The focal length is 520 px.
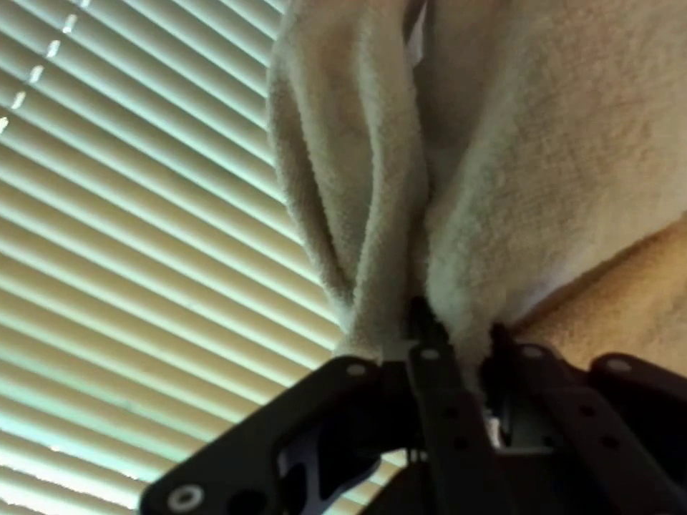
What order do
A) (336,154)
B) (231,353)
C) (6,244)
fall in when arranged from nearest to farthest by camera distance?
(336,154)
(6,244)
(231,353)

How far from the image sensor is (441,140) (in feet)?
0.515

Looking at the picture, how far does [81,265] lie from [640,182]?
355 millimetres

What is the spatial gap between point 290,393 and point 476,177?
72 mm

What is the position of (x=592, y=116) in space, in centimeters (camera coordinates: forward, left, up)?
(12.7, -6.1, 3.5)

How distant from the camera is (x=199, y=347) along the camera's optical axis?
41.1 cm

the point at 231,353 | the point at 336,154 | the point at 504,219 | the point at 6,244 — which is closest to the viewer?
the point at 504,219

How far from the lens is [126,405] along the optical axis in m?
0.401

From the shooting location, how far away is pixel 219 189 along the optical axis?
391 mm

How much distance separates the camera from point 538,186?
131 millimetres

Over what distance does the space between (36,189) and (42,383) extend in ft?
0.455

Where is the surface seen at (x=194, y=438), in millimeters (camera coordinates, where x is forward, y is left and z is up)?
(419, 118, -143)

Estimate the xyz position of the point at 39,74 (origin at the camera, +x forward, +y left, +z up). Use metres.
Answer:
(0.345, 0.195, 0.117)

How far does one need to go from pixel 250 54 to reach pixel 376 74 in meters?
0.254

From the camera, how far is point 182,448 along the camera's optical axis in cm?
41.7

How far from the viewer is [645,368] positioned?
0.115 meters

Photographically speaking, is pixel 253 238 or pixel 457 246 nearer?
pixel 457 246

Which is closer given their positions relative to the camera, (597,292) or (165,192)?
(597,292)

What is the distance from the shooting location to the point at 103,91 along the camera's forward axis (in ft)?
1.144

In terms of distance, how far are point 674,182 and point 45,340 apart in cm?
39.1

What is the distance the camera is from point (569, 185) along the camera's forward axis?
13.1 centimetres

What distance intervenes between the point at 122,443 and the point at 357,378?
35.7 cm

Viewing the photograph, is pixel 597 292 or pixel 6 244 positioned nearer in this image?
pixel 597 292
